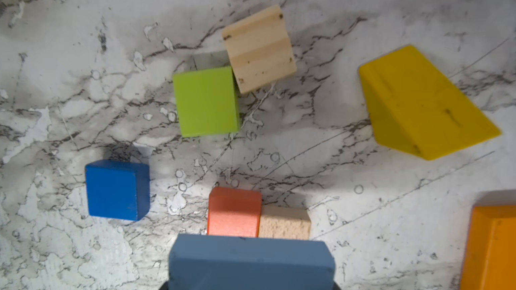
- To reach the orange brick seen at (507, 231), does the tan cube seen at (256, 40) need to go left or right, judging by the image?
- right
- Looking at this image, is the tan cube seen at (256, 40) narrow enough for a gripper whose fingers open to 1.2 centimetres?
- no
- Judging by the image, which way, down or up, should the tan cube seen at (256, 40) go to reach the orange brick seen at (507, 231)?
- down
